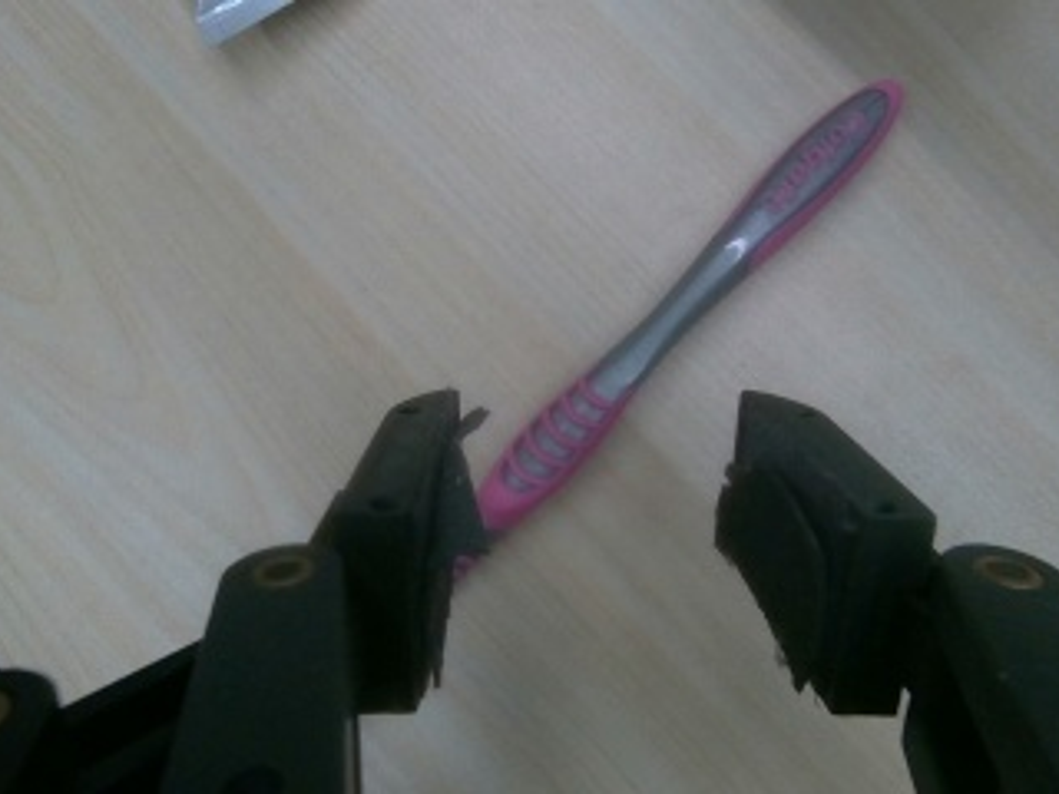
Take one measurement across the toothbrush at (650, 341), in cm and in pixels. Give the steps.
Actual size ≈ 11.8 cm
Endpoints: (484, 520), (893, 82)
Size in pixels = √((893 − 484)² + (520 − 82)²) = 599 px
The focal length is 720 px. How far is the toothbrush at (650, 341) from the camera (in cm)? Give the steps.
Distance from the camera = focal length × actual size ÷ size in pixels = 720 × 11.8 ÷ 599 = 14.2 cm
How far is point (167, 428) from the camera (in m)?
0.16
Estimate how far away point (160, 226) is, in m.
0.16
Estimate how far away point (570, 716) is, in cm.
14.7
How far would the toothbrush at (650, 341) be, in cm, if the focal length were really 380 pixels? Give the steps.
Distance from the camera = focal length × actual size ÷ size in pixels = 380 × 11.8 ÷ 599 = 7.5 cm
